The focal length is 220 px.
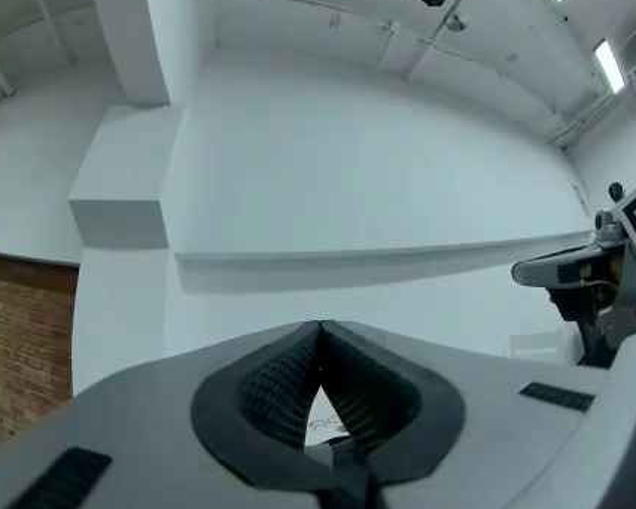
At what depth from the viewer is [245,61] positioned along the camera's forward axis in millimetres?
1246

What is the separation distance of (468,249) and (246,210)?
140.2 cm

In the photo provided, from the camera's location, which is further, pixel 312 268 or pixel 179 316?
pixel 312 268

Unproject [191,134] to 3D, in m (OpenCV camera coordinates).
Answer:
(-0.687, -0.620, 0.995)

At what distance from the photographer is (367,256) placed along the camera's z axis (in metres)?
1.185

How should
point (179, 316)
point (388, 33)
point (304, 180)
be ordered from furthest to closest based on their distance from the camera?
point (388, 33)
point (304, 180)
point (179, 316)

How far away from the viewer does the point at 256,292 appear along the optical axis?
1033mm

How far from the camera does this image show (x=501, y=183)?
1.486 m

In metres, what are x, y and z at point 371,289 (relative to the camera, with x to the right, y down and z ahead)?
(0.275, 0.184, 1.157)

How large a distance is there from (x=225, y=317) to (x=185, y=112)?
975mm

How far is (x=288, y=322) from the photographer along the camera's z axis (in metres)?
1.034

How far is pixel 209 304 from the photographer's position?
974 mm

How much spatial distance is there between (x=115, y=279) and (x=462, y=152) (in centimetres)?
227.4

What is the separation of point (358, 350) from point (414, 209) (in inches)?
48.96

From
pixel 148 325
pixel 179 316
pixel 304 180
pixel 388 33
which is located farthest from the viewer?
pixel 388 33

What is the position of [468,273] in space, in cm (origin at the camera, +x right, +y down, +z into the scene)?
(97.1, 15.0, 132.1)

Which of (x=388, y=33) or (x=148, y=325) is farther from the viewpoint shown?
(x=388, y=33)

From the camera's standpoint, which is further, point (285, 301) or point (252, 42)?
point (252, 42)

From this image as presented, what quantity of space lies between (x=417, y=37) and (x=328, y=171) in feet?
5.329

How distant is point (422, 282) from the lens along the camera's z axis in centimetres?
123.1

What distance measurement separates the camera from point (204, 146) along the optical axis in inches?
39.32

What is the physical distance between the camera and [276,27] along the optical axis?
46.91 inches

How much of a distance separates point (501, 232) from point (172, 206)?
193.7 cm
